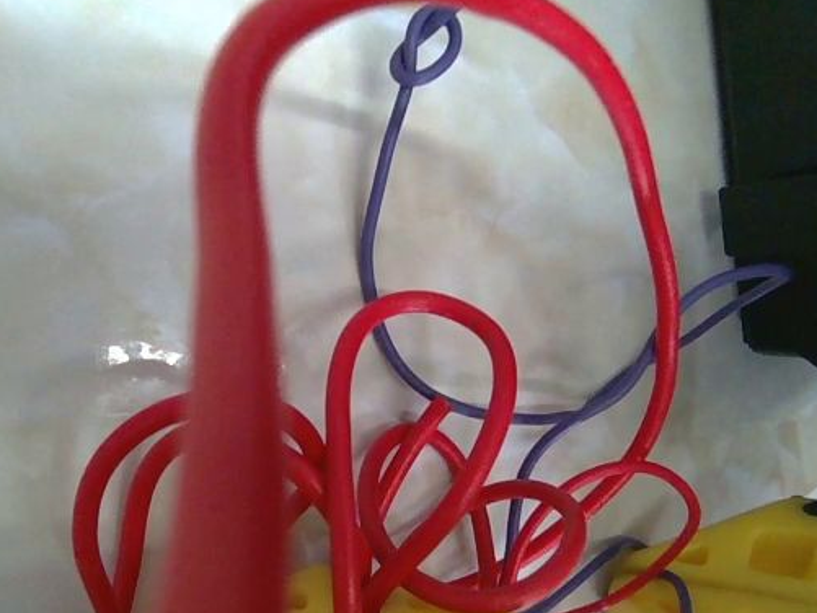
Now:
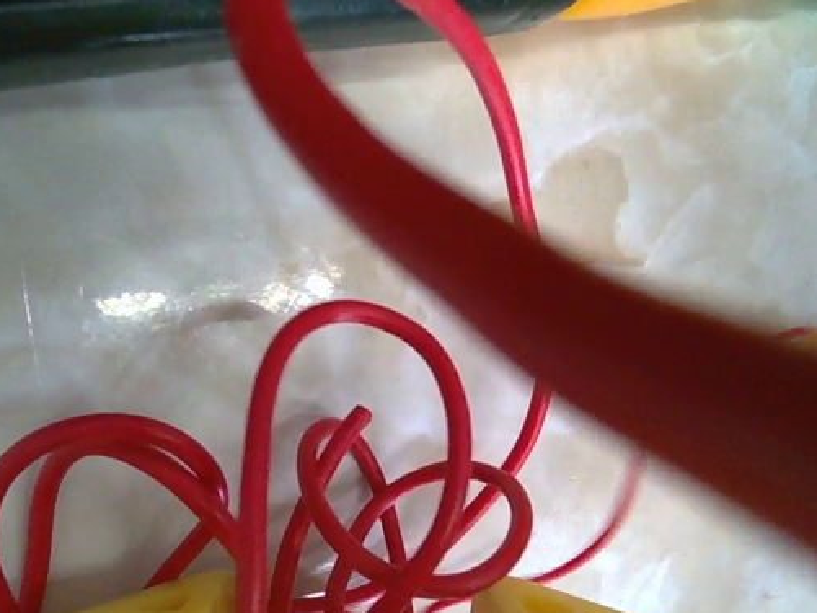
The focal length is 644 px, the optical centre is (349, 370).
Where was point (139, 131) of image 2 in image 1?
[628, 328]
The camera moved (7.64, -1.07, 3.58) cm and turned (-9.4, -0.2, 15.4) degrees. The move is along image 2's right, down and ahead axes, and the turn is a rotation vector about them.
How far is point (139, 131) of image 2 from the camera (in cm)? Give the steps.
In image 1: (628, 328)
Lens distortion: small
With the camera's turn undone = (628, 328) rotated by (9.4, 0.2, -15.4) degrees = (604, 144)
Shift in x = 604 − 139 = 465 px
Pixels from centre = 604 − 349 = 255 px
Depth = (focal length × move right − pixels from centre × move ahead) ÷ shift = (644 × 7.64 − 255 × 3.58) ÷ 465 = (4920.16 − 912.9) ÷ 465 = 4007.26 ÷ 465 = 8.6 cm
